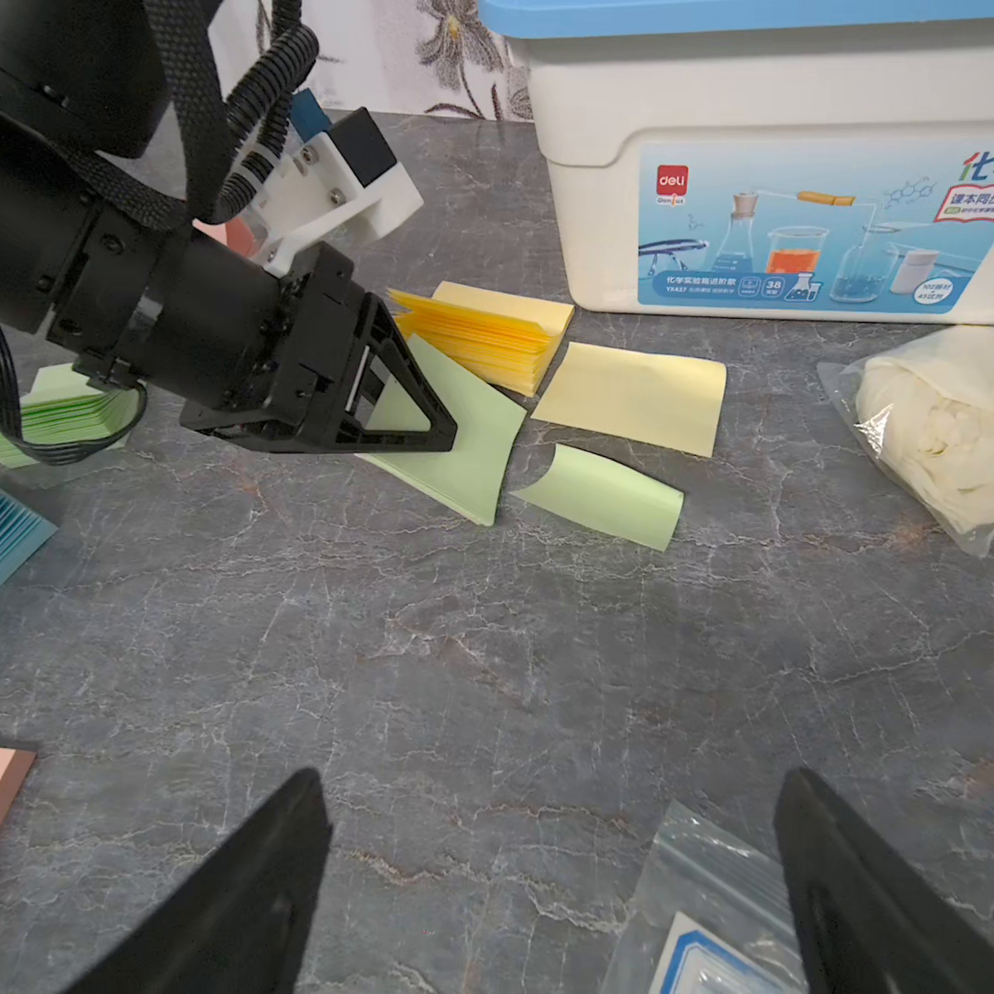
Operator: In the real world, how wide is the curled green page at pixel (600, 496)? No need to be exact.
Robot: 4 cm.
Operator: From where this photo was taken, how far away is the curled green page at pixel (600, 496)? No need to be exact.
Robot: 30 cm.
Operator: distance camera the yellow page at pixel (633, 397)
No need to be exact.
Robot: 34 cm.
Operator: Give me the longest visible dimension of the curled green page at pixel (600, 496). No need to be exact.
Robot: 8 cm.
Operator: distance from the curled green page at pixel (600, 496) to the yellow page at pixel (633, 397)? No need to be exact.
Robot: 7 cm.
